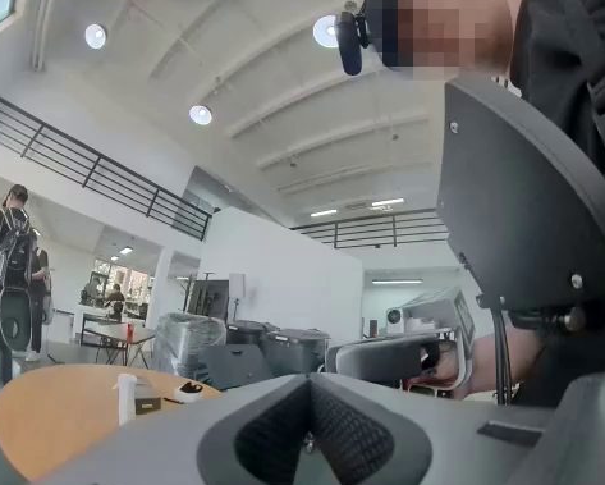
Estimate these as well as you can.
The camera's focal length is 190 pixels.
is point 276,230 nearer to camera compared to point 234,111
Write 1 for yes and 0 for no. 1
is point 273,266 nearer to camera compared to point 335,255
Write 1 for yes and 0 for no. 0
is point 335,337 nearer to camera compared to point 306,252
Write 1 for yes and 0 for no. 1
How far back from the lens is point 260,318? Close to 3.78 meters.
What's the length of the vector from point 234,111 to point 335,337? Straight line: 7.61 meters.
